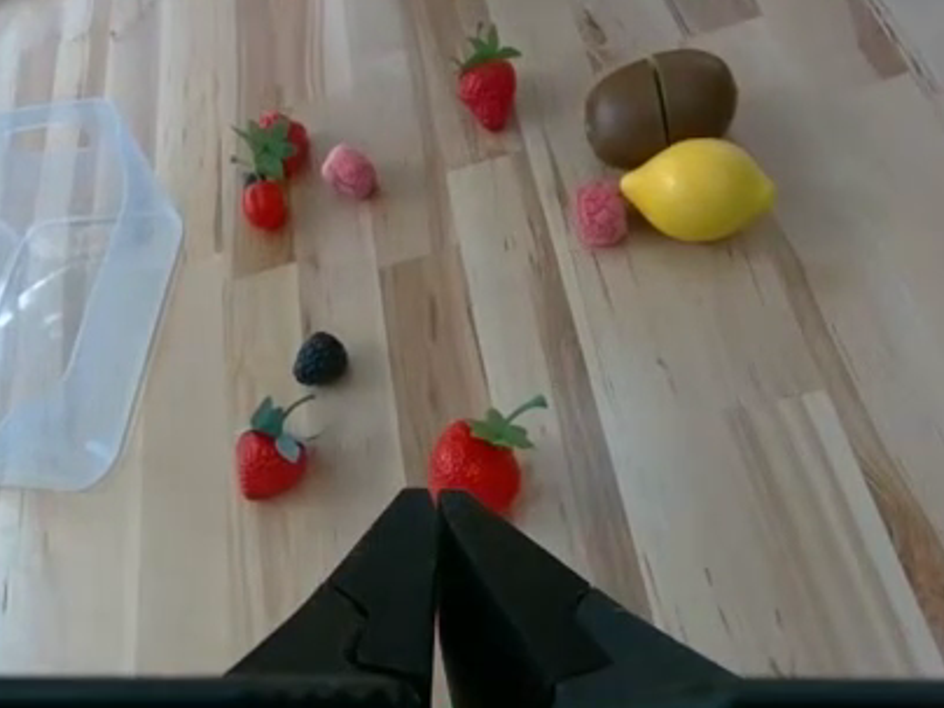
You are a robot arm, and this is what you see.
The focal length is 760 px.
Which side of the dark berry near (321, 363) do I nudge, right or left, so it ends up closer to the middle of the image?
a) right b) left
b) left

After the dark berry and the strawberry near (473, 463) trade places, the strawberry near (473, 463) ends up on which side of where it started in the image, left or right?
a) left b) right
a) left

